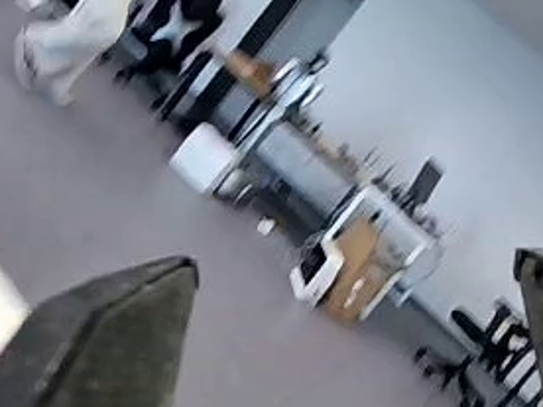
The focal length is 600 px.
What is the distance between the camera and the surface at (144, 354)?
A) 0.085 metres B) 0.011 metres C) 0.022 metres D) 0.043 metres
A)

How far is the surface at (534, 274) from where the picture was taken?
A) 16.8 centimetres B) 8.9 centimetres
B)

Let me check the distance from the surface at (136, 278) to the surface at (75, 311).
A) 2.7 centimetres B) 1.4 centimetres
B)

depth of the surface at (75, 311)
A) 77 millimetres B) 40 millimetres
A)

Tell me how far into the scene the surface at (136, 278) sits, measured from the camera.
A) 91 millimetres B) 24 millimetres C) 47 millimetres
A)

